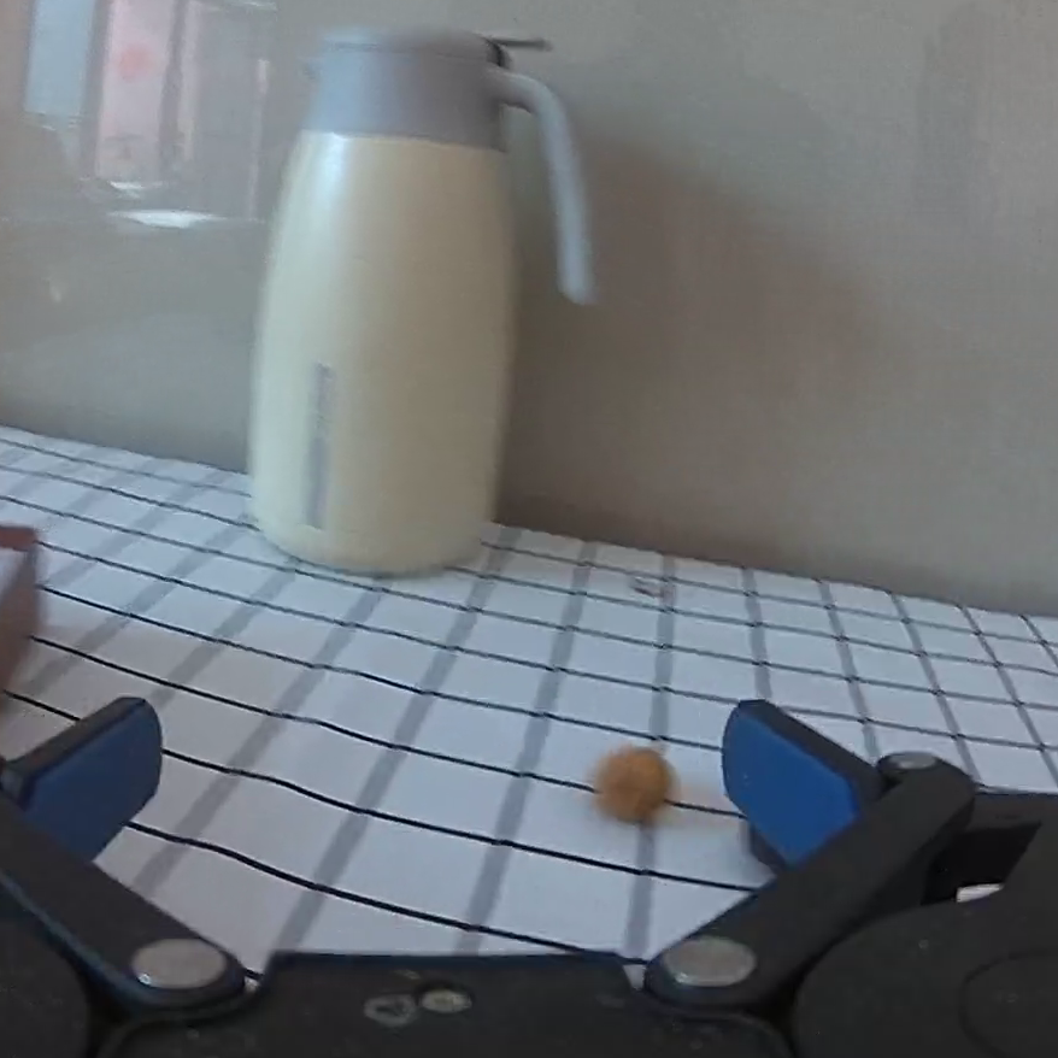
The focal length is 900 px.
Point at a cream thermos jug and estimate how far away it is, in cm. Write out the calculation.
Pixel: (385, 341)
Opposite edges: (383, 572), (468, 32)
Size in the image = sqrt((468 - 383)^2 + (572 - 32)^2) = 547 px
Real size ≈ 27.4 cm
Distance = focal length * real size / size in the image = 900 * 27.4 / 547 = 45.1 cm
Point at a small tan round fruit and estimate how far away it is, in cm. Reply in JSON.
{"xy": [633, 782], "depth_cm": 28.8}
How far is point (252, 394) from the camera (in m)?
0.60
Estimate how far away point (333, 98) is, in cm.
41.2
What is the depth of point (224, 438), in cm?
61.0
